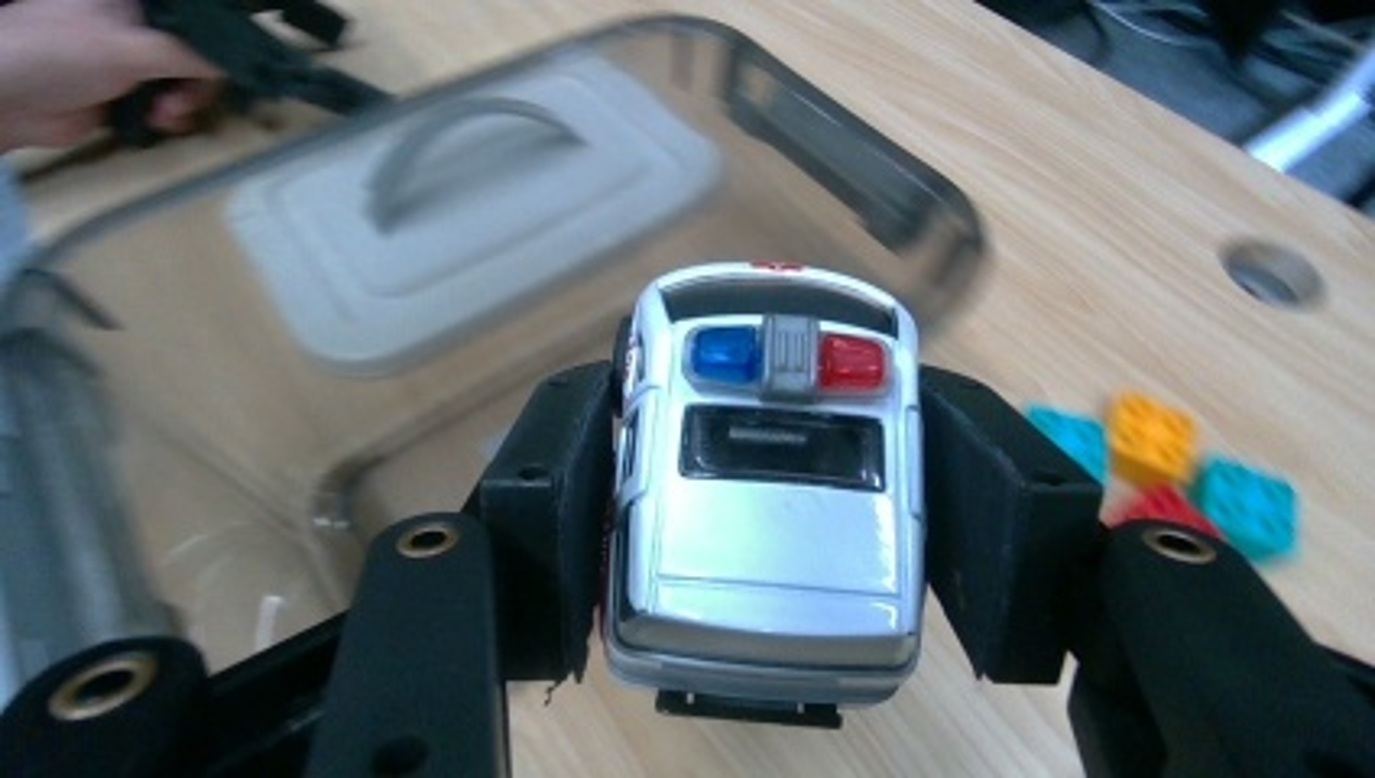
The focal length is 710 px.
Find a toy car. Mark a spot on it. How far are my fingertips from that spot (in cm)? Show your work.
Where the fingertips would meet: at (741, 428), depth ≈ 11.2 cm
Toy car: at (766, 581), depth ≈ 8.2 cm
Ahead = object depth - fingertip depth = 8.2 - 11.2 = -3.0 cm
Right of the fingertips ≈ 0.1 cm
Down from the fingertips ≈ 1.6 cm
Straight-line distance = sqrt(ahead^2 + right^2 + down^2) = sqrt((-3.0)^2 + 0.1^2 + 1.6^2) = 3.4 cm
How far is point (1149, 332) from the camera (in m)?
0.345
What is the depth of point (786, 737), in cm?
24.0
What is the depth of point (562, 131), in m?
0.416
